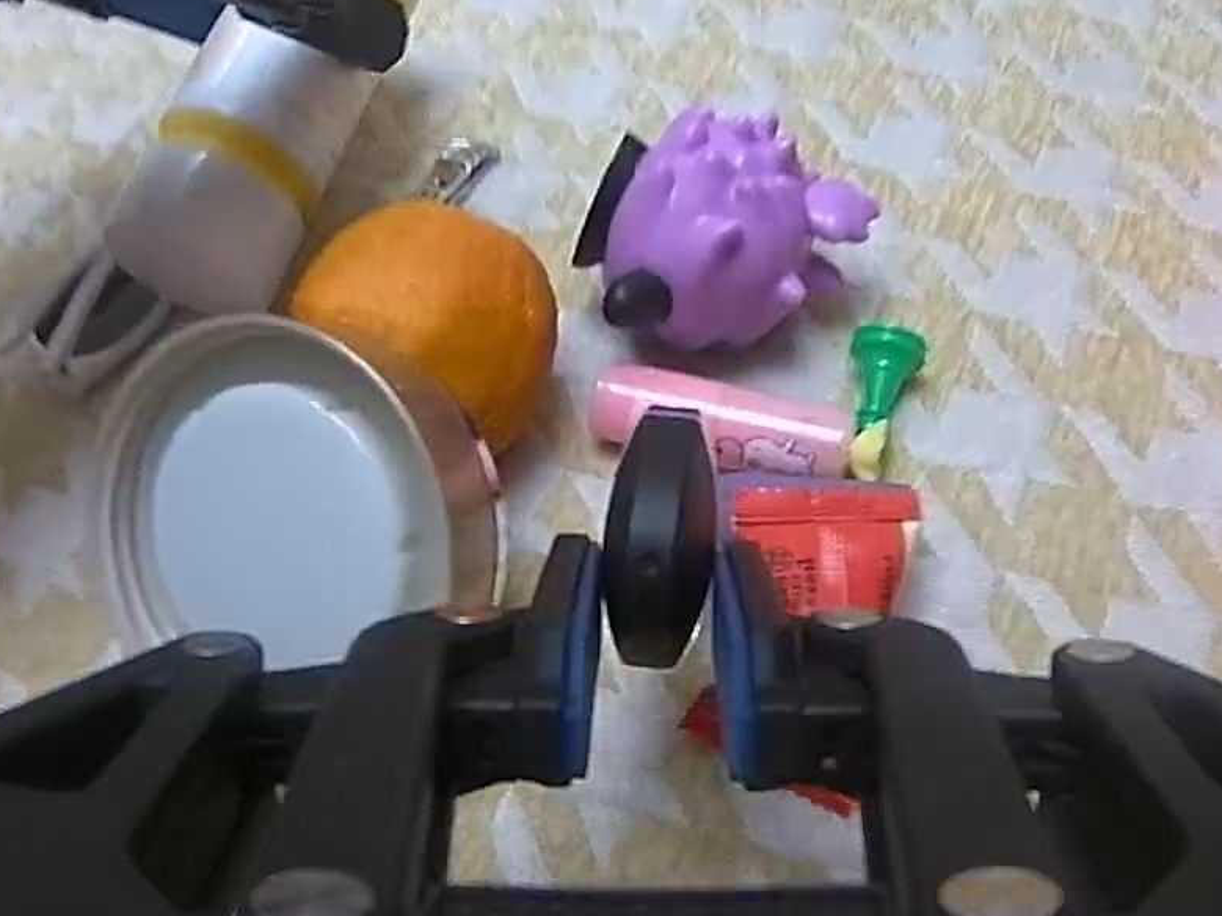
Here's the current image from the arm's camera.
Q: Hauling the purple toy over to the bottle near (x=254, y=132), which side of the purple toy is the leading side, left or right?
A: left
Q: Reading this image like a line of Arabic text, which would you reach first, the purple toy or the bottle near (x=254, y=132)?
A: the purple toy
